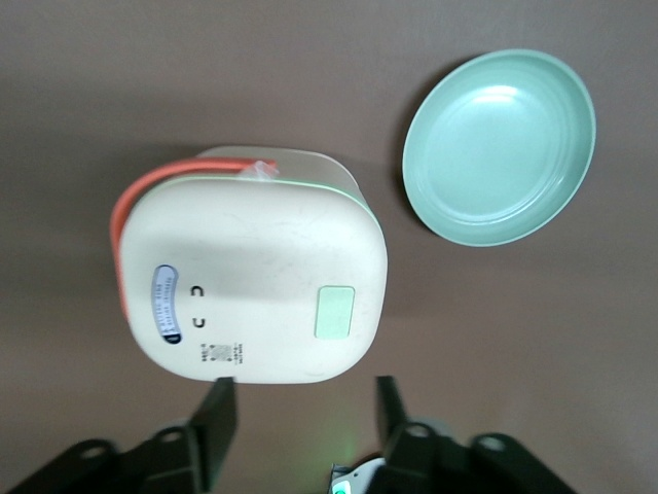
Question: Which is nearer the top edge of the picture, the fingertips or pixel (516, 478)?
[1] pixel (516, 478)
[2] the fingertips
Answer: [2]

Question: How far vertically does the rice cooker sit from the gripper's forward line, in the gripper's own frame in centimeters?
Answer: Up 2.0 cm.

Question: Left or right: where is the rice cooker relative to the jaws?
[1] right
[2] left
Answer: [2]

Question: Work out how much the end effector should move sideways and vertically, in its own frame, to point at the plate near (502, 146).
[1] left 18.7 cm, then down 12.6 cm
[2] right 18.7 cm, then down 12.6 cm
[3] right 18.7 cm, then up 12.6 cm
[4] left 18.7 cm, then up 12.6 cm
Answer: [3]

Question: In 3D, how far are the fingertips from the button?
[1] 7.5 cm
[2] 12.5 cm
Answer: [2]

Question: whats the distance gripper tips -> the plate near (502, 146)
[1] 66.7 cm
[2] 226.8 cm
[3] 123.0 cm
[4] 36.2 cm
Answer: [4]

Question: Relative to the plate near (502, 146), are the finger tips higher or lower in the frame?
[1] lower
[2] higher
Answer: [1]

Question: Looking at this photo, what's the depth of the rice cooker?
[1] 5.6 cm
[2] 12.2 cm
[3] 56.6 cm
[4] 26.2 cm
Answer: [4]

